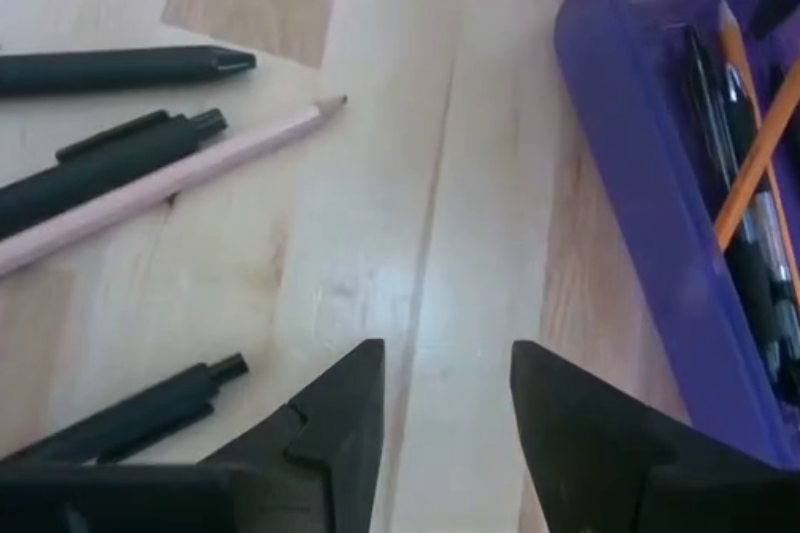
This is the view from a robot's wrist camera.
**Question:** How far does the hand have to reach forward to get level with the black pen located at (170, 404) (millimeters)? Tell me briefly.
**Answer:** Approx. 16 mm.

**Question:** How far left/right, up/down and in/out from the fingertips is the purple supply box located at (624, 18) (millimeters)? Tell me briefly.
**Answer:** 57 mm right, 73 mm up and 76 mm forward, relative to the hand.

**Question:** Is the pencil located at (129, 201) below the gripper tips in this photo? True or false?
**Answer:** False.

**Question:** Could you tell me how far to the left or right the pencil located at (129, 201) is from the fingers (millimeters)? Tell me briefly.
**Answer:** It's 82 mm left.

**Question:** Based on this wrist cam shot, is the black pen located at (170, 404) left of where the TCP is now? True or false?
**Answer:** true

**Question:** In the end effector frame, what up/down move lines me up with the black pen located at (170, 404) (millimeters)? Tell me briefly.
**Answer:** Just 23 mm down.

